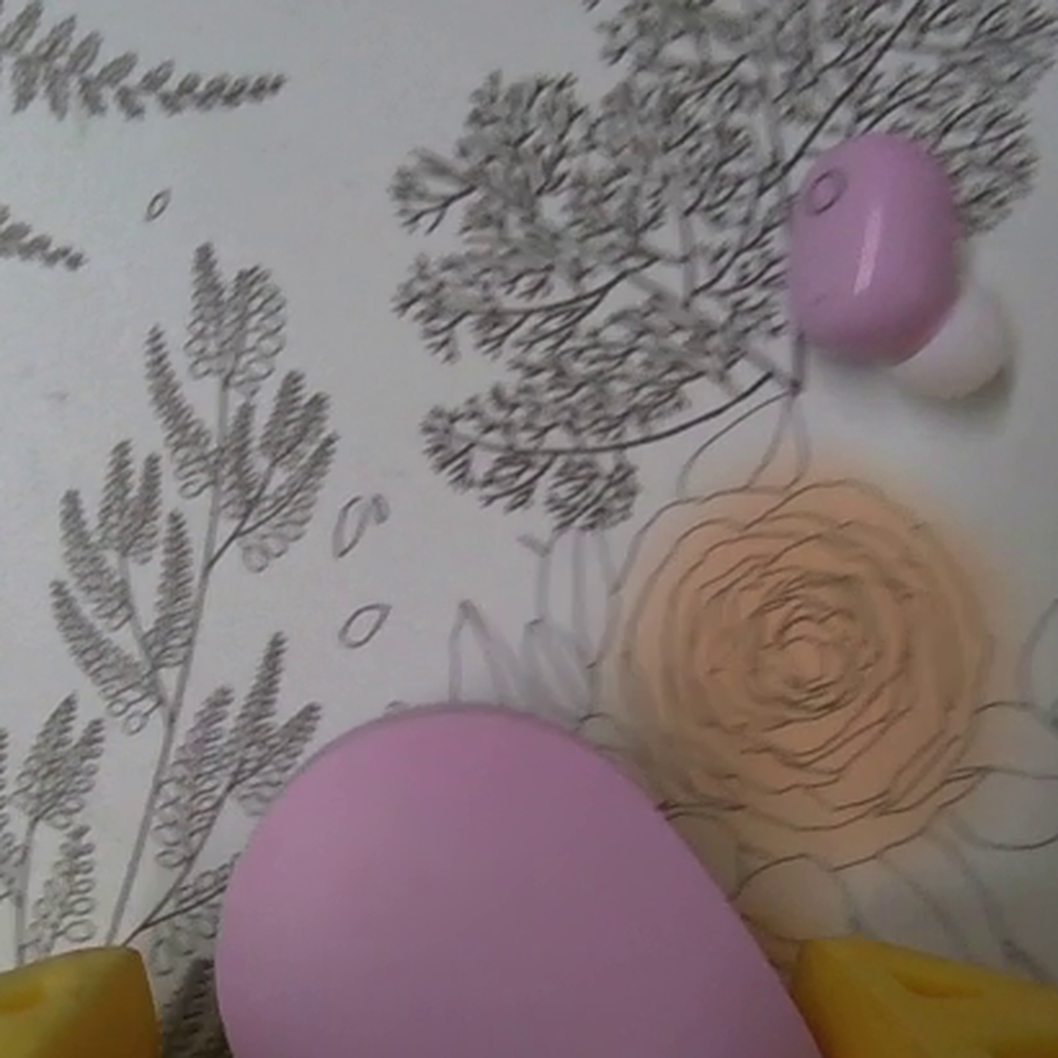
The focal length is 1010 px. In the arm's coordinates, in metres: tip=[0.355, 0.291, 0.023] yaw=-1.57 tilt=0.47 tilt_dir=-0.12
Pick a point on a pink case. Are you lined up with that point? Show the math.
Pink case: pixel (530, 1020)
Going straight down, the gripper lands at: (471, 992)
Gap right in the image ~ 0.002 m
Gap up in the image ~ 0.006 m (measured in the arm's xy plane; from this camera angle, the point appears below the landing spot)
Image right, in the arm's axes = (cos(yaw), sin(yaw)) = (cos(-1.57), sin(-1.57)) = (0.001, -1.000)
Image up, in the arm's axes = (-sin(yaw), cos(yaw)) = (1.000, 0.001)
Move = gap right * image right + gap up * image up = 0.002 * (0.001, -1.000) + 0.006 * (1.000, 0.001) = (0.006, -0.002) m
New position = tip + move = (0.355, 0.291) + (0.006, -0.002) = (0.361, 0.289) m
Length of the move = sqrt(0.006**2 + (-0.002)**2) = 0.006 m
Lined up (within 0.02 m)? 0.006 < 0.02, so yes
